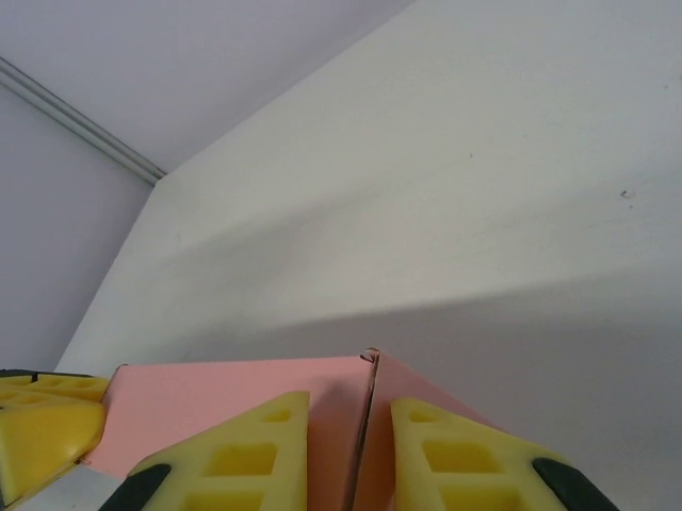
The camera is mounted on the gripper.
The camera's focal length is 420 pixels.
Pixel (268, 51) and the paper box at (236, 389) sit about 51.8cm from each other.
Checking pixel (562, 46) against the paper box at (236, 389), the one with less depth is the paper box at (236, 389).
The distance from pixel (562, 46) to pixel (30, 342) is 70.5cm.
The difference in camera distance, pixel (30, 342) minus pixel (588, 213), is 39.0cm.
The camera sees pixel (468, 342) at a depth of 19.2cm.
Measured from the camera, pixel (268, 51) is 53.6cm away.
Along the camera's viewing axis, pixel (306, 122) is 45.1cm out.
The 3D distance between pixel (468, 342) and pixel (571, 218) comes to 7.5cm.
